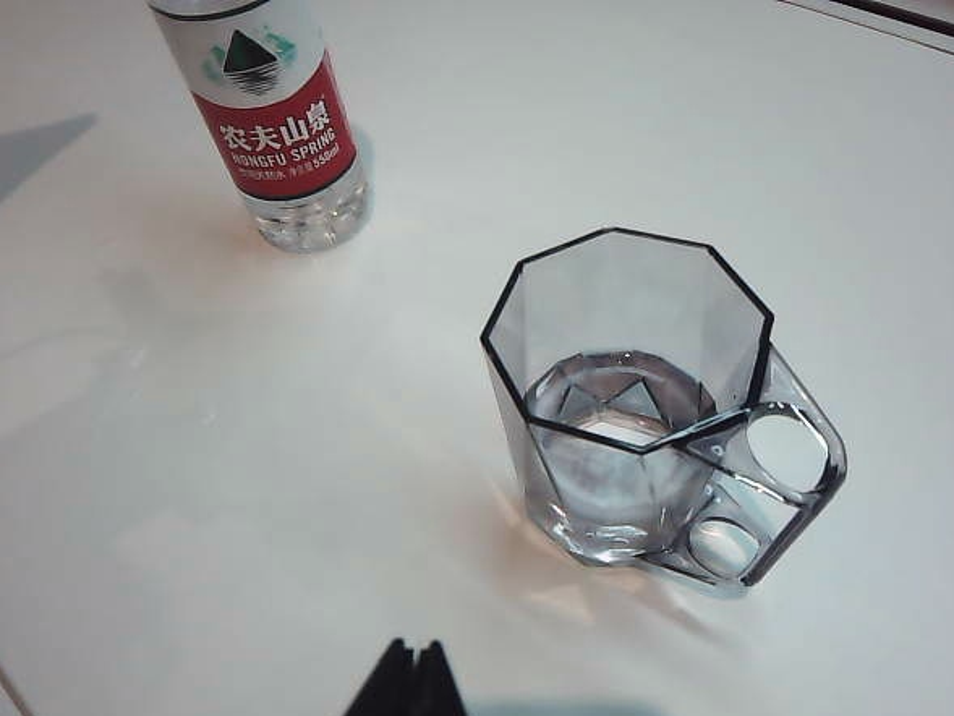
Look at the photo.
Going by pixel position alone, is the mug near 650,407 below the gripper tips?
No.
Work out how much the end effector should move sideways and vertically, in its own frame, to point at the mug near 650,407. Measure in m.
Right 0.067m, down 0.071m.
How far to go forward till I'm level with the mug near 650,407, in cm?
17.4cm.
